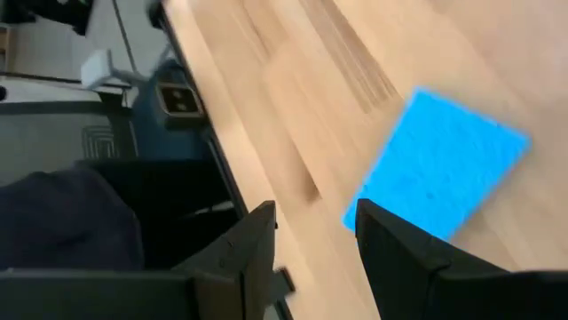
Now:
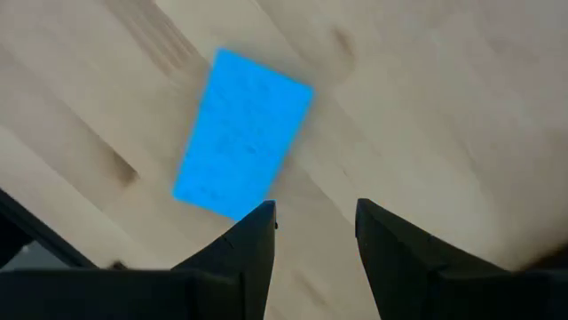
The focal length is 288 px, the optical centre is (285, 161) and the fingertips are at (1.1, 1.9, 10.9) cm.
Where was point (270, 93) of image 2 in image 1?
[472, 138]
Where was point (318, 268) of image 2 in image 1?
out of view
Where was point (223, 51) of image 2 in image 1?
[422, 91]
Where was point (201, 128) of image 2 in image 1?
[383, 164]
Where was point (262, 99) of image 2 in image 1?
[460, 144]
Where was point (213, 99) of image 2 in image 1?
[403, 138]
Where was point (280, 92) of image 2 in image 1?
[487, 138]
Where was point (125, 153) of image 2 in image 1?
[315, 175]
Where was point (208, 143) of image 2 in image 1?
[387, 180]
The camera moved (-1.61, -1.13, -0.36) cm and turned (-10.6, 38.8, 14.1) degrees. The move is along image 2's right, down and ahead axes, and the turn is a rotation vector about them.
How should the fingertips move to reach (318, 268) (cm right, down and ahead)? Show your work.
In image 1: out of view, so can't triangulate
Depth ≈ 22.6 cm
Right of the camera = (x - centre x) · depth / focal length = (318 - 285) · 22.6 / 288 = 2.6 cm
Down from the camera = (y - centre y) · depth / focal length = (268 - 161) · 22.6 / 288 = 8.4 cm
Offset = (right, down, depth) - fingertips = (2.6, 8.4, 22.6) - (1.1, 1.9, 10.9) = (1.5, 6.5, 11.7) cm
If I closed now, would that point be between the fingertips? no
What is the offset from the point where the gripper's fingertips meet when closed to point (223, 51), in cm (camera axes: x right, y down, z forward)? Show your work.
In image 1: (422, 91)
Lens distortion: small
With the camera's turn undone = (422, 91) rotated by (10.6, -38.8, -14.1) degrees = (192, 28)
Shift in x = 192 - 223 = -31 px
Pixels from centre = 192 - 285 = -93 px
Depth = (focal length · move right - pixels from centre · move ahead) / shift = (288 · (-1.61) - (-93) · (-0.36)) / (-31) = (-463.68 - 33.48) / (-31) = -497.16 / (-31) = 16.0 cm
Right of the camera = (x - centre x) · depth / focal length = (223 - 285) · 16.0 / 288 = -3.4 cm
Down from the camera = (y - centre y) · depth / focal length = (51 - 161) · 16.0 / 288 = -6.1 cm
Offset = (right, down, depth) - fingertips = (-3.4, -6.1, 16.0) - (1.1, 1.9, 10.9) = (-4.5, -8.0, 5.1) cm
If I closed now, would that point be between the fingertips? no
